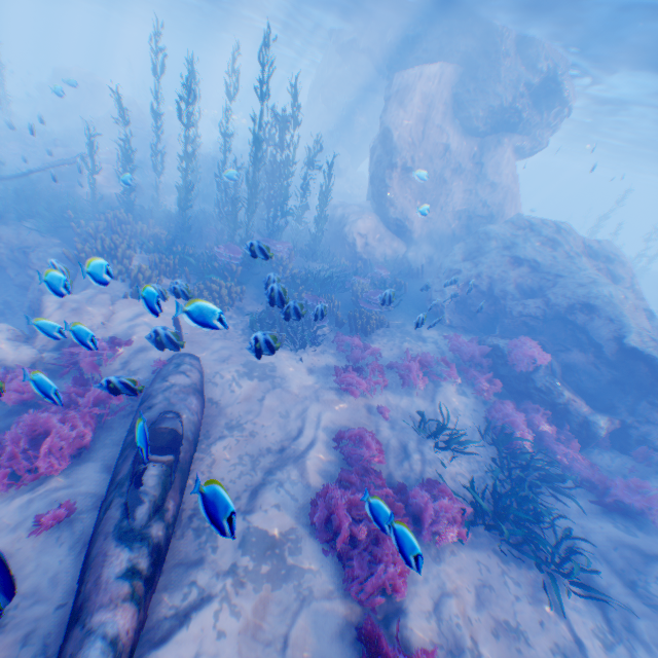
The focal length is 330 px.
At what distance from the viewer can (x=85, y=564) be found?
4445mm

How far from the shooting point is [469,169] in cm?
1808

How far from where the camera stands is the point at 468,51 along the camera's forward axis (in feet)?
54.6

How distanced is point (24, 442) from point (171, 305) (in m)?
5.96

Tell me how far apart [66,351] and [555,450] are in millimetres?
13598

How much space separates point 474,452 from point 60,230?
701 inches

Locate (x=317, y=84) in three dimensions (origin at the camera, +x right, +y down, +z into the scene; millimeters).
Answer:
(-1146, -23657, 31875)

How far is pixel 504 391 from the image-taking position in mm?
11312

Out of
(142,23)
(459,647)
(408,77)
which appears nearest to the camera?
(459,647)

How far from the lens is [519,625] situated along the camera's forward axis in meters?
5.69

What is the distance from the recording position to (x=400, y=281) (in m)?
15.2

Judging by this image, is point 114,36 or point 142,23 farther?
point 114,36

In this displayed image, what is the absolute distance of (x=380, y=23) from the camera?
19922mm

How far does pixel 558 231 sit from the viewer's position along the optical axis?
49.5 ft

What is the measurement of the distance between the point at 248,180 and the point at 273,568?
1249cm

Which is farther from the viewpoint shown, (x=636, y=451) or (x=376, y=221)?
(x=376, y=221)

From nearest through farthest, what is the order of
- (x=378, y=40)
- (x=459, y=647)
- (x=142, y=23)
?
(x=459, y=647) < (x=378, y=40) < (x=142, y=23)

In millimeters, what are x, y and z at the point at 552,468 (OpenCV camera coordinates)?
(6415, 3996, 9438)

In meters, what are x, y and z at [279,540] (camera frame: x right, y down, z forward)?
(-0.85, 3.61, 5.62)

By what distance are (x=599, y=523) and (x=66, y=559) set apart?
11.0 m

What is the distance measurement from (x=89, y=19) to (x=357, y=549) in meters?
90.5

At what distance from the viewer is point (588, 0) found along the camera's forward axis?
39.0ft

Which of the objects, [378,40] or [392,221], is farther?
[378,40]
